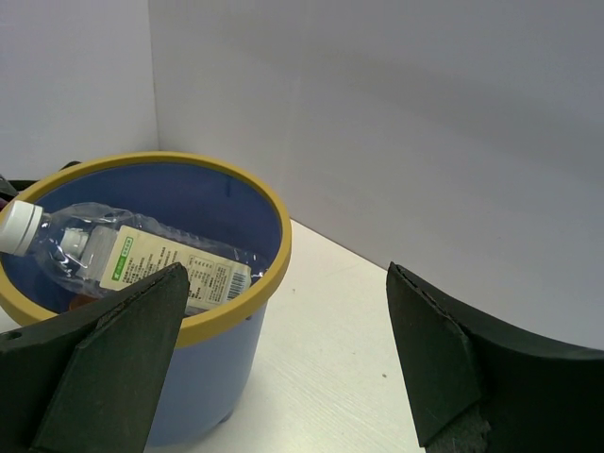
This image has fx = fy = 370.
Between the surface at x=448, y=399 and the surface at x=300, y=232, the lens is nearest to the surface at x=448, y=399.
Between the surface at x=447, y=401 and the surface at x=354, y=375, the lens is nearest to the surface at x=447, y=401.
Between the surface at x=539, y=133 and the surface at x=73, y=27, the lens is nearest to the surface at x=539, y=133.
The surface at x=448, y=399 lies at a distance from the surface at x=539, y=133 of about twenty-one inches.
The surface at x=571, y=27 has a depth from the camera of seventeen inches.
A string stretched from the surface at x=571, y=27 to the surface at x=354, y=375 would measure twenty-one inches.
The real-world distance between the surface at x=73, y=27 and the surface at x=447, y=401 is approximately thirty-three inches.
